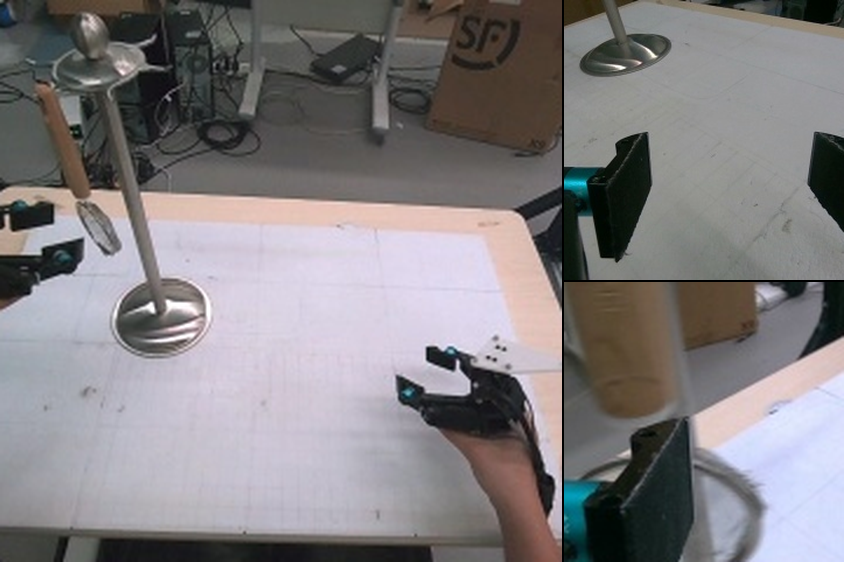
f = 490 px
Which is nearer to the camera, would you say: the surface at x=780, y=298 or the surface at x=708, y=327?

The surface at x=708, y=327

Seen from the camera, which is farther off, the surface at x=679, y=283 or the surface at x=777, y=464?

The surface at x=679, y=283

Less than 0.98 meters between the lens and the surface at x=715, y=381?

No

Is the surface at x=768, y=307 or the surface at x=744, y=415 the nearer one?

The surface at x=744, y=415

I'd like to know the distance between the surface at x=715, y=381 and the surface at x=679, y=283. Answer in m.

About 0.41 meters

